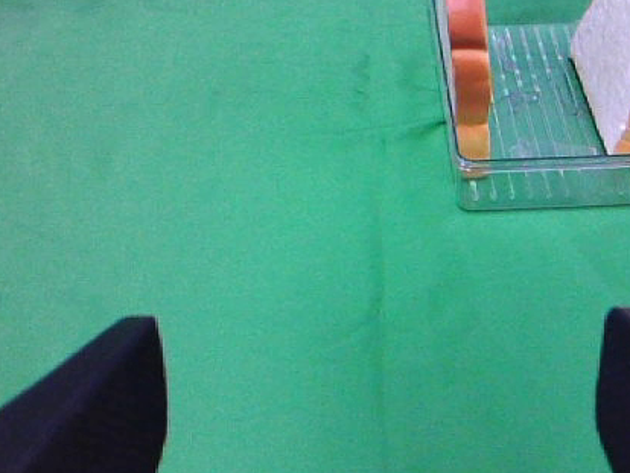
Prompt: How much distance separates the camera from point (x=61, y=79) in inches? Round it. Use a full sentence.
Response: The depth of point (x=61, y=79) is 21 inches.

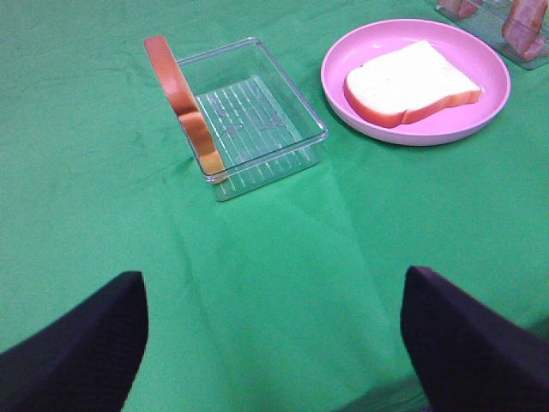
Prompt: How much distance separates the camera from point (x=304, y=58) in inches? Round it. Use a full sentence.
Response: The depth of point (x=304, y=58) is 23 inches.

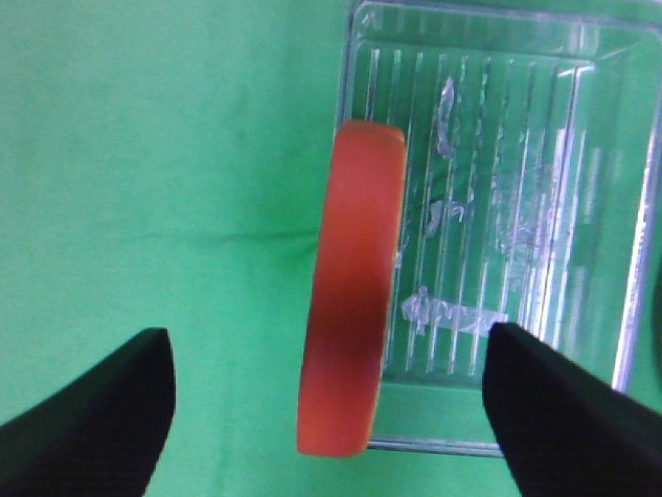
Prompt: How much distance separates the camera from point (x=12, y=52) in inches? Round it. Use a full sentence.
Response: The depth of point (x=12, y=52) is 10 inches.

